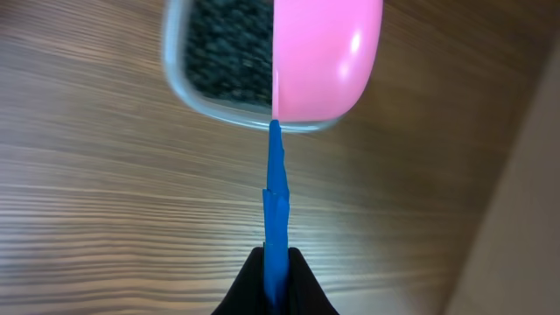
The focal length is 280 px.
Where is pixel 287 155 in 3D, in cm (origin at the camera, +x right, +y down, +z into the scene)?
(1.2, -0.2, 33.7)

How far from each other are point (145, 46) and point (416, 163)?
37.7 centimetres

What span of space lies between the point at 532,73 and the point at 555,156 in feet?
0.445

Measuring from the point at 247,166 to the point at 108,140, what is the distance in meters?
0.141

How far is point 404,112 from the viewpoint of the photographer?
0.381m

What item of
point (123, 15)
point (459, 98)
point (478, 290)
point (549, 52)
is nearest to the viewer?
point (123, 15)

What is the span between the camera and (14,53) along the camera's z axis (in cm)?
22.6

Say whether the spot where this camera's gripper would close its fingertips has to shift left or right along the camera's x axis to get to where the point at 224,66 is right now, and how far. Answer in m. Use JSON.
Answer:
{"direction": "left", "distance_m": 0.045}

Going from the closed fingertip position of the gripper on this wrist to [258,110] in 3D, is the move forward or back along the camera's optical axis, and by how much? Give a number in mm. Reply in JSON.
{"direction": "forward", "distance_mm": 153}

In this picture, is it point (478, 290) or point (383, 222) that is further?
point (478, 290)

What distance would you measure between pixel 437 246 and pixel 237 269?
0.353 metres

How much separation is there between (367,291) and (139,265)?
1.136ft

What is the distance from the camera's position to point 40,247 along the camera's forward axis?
271mm

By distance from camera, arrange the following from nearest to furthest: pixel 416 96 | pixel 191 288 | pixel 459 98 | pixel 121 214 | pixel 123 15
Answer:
1. pixel 123 15
2. pixel 121 214
3. pixel 191 288
4. pixel 416 96
5. pixel 459 98

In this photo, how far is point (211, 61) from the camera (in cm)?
23.7

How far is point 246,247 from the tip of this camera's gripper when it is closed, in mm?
271

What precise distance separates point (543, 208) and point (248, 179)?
477 mm

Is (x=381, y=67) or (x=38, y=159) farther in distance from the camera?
(x=381, y=67)

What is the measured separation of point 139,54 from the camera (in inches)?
10.09

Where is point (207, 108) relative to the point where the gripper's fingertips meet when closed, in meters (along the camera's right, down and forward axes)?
(-0.053, -0.073, 0.123)

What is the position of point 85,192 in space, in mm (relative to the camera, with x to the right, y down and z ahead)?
(-185, 35, 272)

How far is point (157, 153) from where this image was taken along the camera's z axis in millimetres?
285

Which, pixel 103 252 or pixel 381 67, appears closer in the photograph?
pixel 103 252

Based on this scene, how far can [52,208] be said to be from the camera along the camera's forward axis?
265 millimetres

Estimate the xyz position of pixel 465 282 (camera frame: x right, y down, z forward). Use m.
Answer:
(0.359, 0.239, 0.535)

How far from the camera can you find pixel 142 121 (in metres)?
0.272

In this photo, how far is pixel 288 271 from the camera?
0.074 meters
